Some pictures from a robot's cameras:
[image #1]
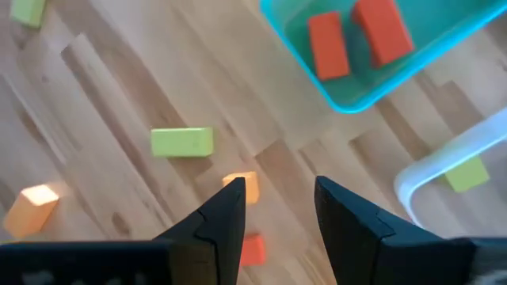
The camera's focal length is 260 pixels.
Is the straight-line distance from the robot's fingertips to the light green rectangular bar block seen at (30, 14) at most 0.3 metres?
No
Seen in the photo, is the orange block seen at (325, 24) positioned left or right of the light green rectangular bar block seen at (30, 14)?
Right
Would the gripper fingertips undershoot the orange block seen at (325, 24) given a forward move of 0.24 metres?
No
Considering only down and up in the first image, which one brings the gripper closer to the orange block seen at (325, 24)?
Up
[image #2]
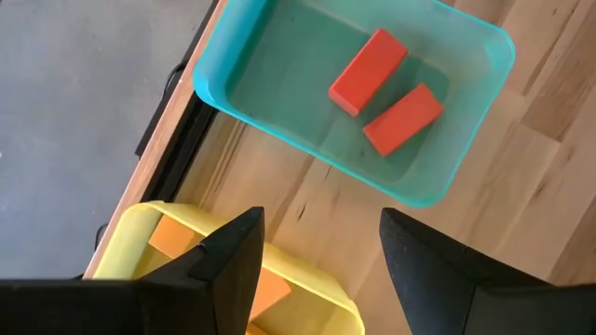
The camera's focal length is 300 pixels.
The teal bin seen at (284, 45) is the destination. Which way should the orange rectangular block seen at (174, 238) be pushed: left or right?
Right
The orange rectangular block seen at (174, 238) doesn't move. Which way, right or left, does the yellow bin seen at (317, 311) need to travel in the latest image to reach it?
Left
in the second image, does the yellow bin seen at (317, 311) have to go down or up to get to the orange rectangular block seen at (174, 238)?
Up
